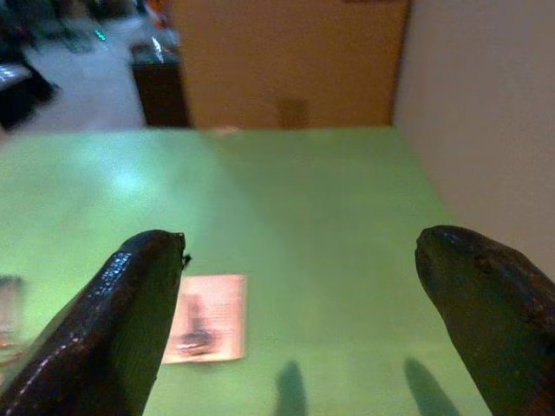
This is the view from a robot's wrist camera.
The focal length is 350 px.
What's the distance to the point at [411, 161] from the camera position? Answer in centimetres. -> roughly 48.8 cm
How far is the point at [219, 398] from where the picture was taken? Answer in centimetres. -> roughly 23.0 cm
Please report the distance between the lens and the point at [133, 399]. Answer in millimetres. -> roughly 68 mm
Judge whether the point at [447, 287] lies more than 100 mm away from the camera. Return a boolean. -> false
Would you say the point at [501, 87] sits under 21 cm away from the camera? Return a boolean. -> false
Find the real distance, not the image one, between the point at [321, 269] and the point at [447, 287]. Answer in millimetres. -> roughly 241 mm
